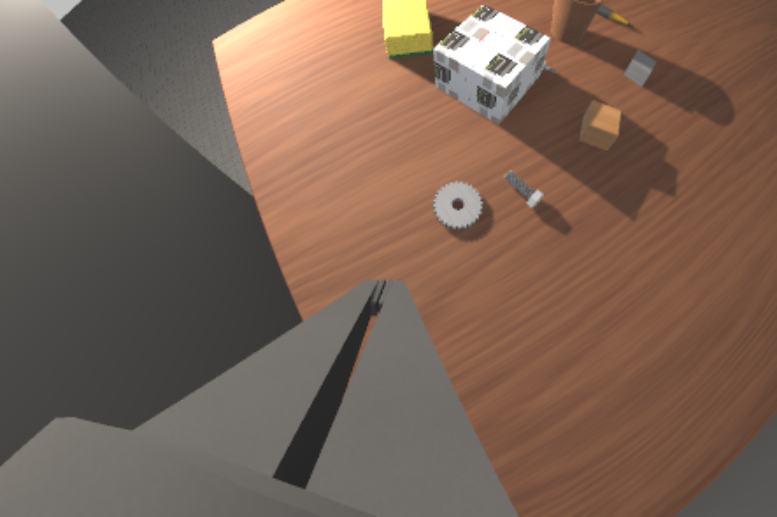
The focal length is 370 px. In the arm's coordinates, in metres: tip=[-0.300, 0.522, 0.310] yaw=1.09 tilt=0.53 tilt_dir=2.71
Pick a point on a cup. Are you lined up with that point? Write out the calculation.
Cup: pixel (570, 11)
Where the gripper would land: (427, 317)
Gap right in the picture ≈ 0.174 m
Gap up in the picture ≈ 0.363 m
Picture right, in the arm's axes = (cos(yaw), sin(yaw)) = (cos(1.09), sin(1.09)) = (0.462, 0.887)
Picture up, in the arm's axes = (-sin(yaw), cos(yaw)) = (-0.887, 0.462)
Move = gap right * picture right + gap up * picture up = 0.174 * (0.462, 0.887) + 0.363 * (-0.887, 0.462) = (-0.242, 0.322) m
New position = tip + move = (-0.300, 0.522) + (-0.242, 0.322) = (-0.542, 0.844) m
Length of the move = sqrt((-0.242)^2 + 0.322^2) = 0.403 m
Lined up (within 0.02 m)? 0.403 >= 0.02, so no
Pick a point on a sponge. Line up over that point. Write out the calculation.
Sponge: pixel (407, 25)
Where the gripper would land: (427, 317)
Gap right in the picture ≈ -0.036 m
Gap up in the picture ≈ 0.350 m
Picture right, in the arm's axes = (cos(yaw), sin(yaw)) = (cos(1.09), sin(1.09)) = (0.462, 0.887)
Picture up, in the arm's axes = (-sin(yaw), cos(yaw)) = (-0.887, 0.462)
Move = gap right * picture right + gap up * picture up = -0.036 * (0.462, 0.887) + 0.350 * (-0.887, 0.462) = (-0.327, 0.130) m
New position = tip + move = (-0.300, 0.522) + (-0.327, 0.130) = (-0.627, 0.652) m
Length of the move = sqrt((-0.327)^2 + 0.130^2) = 0.352 m
Already lined up (within 0.02 m)? 0.352 >= 0.02, so no
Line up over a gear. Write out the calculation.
Gear: pixel (453, 214)
Where the gripper would land: (427, 317)
Gap right in the picture ≈ 0.024 m
Gap up in the picture ≈ 0.106 m
Picture right, in the arm's axes = (cos(yaw), sin(yaw)) = (cos(1.09), sin(1.09)) = (0.462, 0.887)
Picture up, in the arm's axes = (-sin(yaw), cos(yaw)) = (-0.887, 0.462)
Move = gap right * picture right + gap up * picture up = 0.024 * (0.462, 0.887) + 0.106 * (-0.887, 0.462) = (-0.083, 0.070) m
New position = tip + move = (-0.300, 0.522) + (-0.083, 0.070) = (-0.383, 0.592) m
Length of the move = sqrt((-0.083)^2 + 0.070^2) = 0.109 m
Already lined up (within 0.02 m)? 0.109 >= 0.02, so no
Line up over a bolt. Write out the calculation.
Bolt: pixel (525, 190)
Where the gripper would land: (427, 317)
Gap right in the picture ≈ 0.100 m
Gap up in the picture ≈ 0.132 m
Picture right, in the arm's axes = (cos(yaw), sin(yaw)) = (cos(1.09), sin(1.09)) = (0.462, 0.887)
Picture up, in the arm's axes = (-sin(yaw), cos(yaw)) = (-0.887, 0.462)
Move = gap right * picture right + gap up * picture up = 0.100 * (0.462, 0.887) + 0.132 * (-0.887, 0.462) = (-0.071, 0.150) m
New position = tip + move = (-0.300, 0.522) + (-0.071, 0.150) = (-0.371, 0.672) m
Length of the move = sqrt((-0.071)^2 + 0.150^2) = 0.166 m
Already lined up (within 0.02 m)? 0.166 >= 0.02, so no
